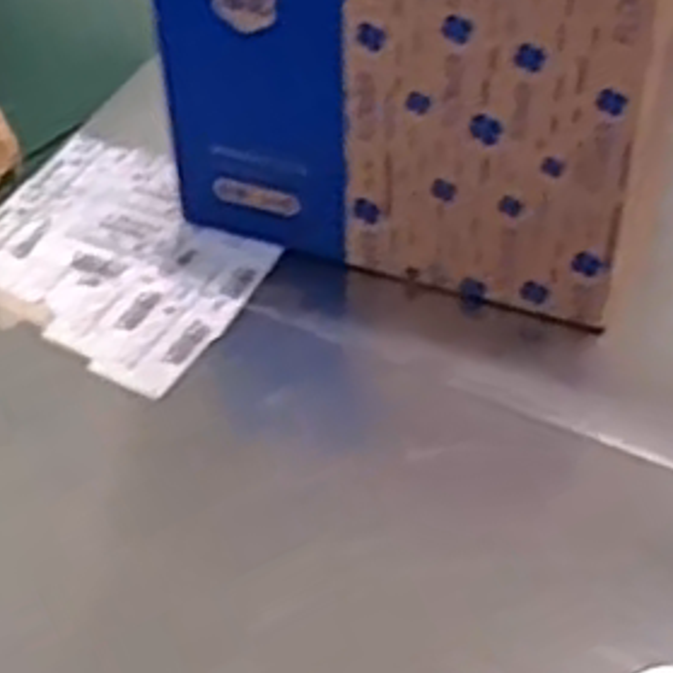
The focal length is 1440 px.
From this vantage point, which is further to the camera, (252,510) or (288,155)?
(288,155)

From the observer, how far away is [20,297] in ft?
4.294

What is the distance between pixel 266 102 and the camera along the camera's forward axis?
1.234 metres

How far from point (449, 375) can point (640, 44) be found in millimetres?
319

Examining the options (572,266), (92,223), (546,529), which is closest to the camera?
(546,529)

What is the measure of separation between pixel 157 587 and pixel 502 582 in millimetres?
270

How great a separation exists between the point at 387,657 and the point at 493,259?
368 mm

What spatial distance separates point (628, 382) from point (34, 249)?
1.826 ft

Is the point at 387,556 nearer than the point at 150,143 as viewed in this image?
Yes

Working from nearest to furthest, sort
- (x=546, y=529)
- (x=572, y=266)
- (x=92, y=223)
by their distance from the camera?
1. (x=546, y=529)
2. (x=572, y=266)
3. (x=92, y=223)

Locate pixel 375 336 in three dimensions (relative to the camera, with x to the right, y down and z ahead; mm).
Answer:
(34, 0, 1277)

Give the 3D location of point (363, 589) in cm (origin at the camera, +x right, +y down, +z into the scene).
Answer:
(2.1, 19.4, 109.2)

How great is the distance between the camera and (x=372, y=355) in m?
1.262

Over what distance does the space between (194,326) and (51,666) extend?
0.332 meters

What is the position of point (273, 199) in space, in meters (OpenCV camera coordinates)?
(-0.057, -0.123, 1.308)

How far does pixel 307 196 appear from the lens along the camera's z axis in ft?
4.224

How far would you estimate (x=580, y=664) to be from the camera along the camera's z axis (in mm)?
1041

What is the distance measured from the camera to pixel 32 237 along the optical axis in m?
1.357

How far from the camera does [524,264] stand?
1.247m

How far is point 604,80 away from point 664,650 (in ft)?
1.375

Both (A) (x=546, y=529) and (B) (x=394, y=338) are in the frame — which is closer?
(A) (x=546, y=529)

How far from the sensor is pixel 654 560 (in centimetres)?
107.5

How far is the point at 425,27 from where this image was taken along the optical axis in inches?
44.09
